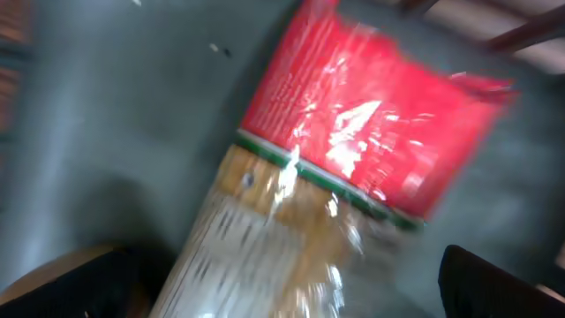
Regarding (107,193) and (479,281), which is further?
(107,193)

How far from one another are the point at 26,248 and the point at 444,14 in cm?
21.5

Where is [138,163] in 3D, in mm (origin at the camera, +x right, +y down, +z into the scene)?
(-68, 2, 132)

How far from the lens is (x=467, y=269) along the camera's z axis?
0.076m

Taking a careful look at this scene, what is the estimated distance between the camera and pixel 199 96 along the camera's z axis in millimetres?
124

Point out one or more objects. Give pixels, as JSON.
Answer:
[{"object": "packet", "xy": [362, 132]}]

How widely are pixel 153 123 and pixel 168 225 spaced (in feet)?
0.162

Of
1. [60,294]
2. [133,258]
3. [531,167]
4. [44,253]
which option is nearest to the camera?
[60,294]

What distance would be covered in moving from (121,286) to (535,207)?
0.534 feet

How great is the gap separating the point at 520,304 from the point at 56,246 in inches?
7.27

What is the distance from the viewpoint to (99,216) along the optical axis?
0.139 m

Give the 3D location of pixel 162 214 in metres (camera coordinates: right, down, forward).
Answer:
(-0.058, 0.026, 0.137)

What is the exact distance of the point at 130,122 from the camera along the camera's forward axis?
0.422 ft

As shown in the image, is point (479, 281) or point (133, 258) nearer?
point (479, 281)

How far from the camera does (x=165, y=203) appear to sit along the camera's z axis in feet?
0.447

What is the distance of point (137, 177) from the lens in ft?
0.440

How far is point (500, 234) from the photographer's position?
12.7 centimetres

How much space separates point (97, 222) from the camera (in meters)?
0.140
